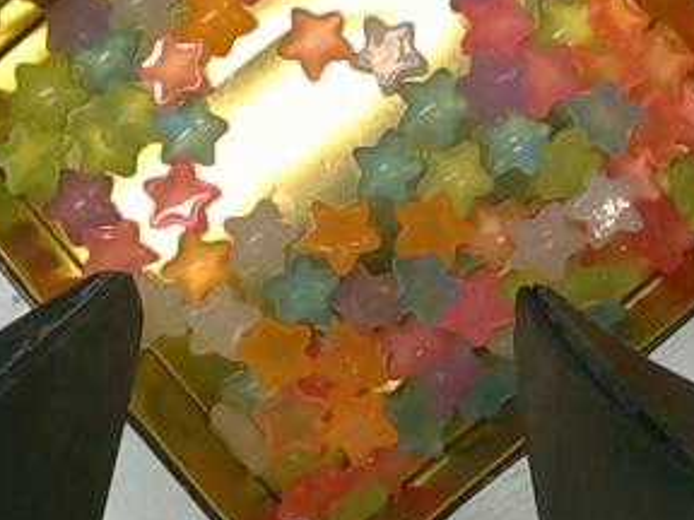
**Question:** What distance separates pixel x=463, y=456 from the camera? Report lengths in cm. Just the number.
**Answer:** 26

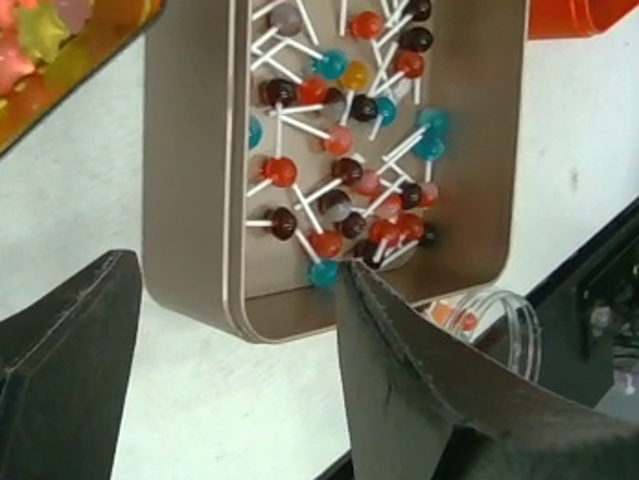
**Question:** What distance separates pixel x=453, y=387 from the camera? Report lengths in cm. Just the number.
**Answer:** 8

